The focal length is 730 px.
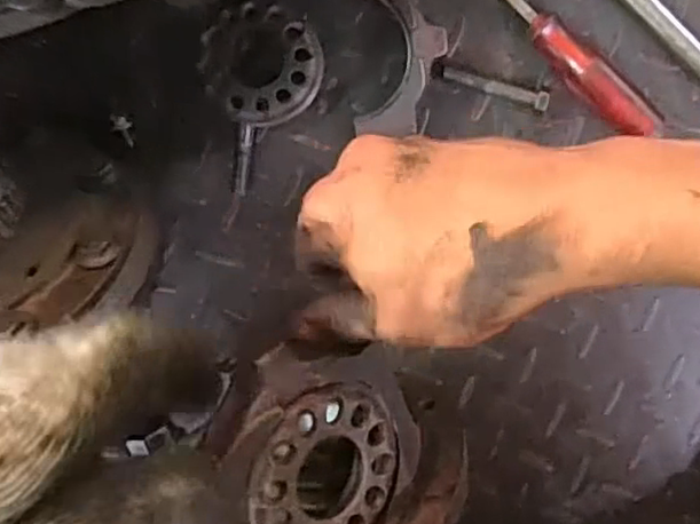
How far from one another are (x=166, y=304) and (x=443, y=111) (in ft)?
0.656

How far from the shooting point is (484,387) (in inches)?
17.22

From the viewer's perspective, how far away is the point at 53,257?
14.19 inches

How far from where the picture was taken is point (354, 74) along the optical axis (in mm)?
418

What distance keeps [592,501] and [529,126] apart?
23.3cm

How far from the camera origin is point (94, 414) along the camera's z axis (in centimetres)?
23.1

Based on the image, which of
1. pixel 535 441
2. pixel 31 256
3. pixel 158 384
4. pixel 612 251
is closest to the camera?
pixel 612 251

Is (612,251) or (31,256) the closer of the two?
(612,251)

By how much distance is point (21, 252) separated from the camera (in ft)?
1.180

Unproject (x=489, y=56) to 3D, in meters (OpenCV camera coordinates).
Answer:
(0.079, -0.116, 0.397)

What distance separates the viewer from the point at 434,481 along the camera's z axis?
0.319 meters

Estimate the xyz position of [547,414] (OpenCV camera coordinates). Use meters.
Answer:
(0.121, 0.093, 0.436)

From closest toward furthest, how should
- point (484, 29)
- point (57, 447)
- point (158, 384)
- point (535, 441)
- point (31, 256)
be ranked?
1. point (57, 447)
2. point (158, 384)
3. point (31, 256)
4. point (484, 29)
5. point (535, 441)

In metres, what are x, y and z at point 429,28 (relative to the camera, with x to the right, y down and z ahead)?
(0.042, -0.123, 0.376)

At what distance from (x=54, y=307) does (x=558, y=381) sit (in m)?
0.272

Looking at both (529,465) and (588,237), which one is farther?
(529,465)

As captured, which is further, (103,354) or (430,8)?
(430,8)

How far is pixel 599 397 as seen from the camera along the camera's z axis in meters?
0.429

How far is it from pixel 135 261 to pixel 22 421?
0.162 metres

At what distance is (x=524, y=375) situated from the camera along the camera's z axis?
433 mm

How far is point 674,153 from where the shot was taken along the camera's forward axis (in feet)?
0.610
